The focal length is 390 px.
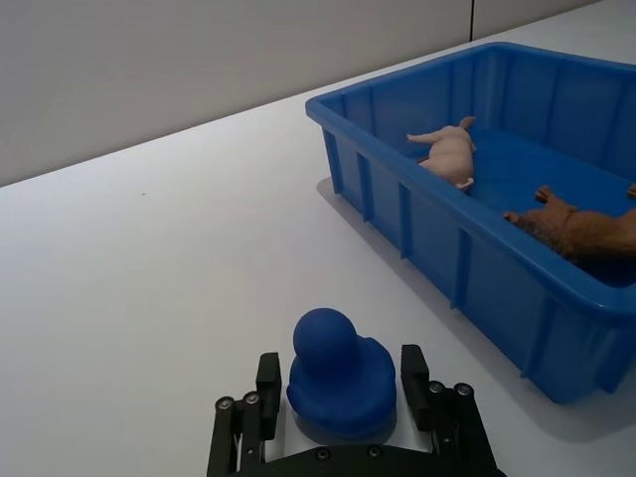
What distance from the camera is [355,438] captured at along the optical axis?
16.0cm

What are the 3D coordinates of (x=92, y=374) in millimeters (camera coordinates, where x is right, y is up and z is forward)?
(-124, -77, 212)

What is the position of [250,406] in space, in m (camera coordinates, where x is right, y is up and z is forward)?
(-0.027, -0.069, 0.153)

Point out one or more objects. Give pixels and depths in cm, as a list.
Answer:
- small blue toy (339, 383): 15.0 cm
- box wall (438, 247): 19.8 cm

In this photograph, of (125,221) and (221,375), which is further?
(125,221)

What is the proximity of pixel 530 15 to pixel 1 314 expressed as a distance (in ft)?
2.433

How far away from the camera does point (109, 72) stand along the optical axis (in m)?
0.408

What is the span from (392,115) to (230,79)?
0.254 metres

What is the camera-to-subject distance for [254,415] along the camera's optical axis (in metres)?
0.150

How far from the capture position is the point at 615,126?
0.809 feet

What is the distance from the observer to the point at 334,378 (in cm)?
14.9

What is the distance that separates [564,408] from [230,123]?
1.291ft

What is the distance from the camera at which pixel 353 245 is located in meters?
0.262

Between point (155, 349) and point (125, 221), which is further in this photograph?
point (125, 221)

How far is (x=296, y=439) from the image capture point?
0.557 feet

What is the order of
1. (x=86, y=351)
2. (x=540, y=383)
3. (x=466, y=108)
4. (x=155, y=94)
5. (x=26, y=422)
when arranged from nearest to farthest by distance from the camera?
(x=540, y=383) → (x=26, y=422) → (x=86, y=351) → (x=466, y=108) → (x=155, y=94)

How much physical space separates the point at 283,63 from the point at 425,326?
39.5 centimetres

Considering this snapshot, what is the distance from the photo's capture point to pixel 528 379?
0.171 m
